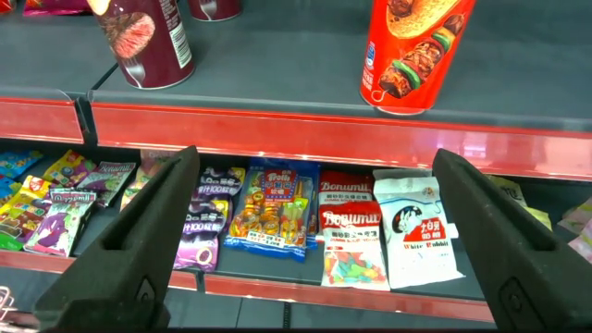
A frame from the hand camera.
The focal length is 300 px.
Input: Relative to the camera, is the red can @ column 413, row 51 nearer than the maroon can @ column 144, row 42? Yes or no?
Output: yes
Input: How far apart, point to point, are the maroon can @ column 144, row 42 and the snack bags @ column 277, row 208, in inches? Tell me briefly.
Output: Around 16.7 inches.
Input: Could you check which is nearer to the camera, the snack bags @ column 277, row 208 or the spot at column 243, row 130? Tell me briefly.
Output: The spot at column 243, row 130, it seems.
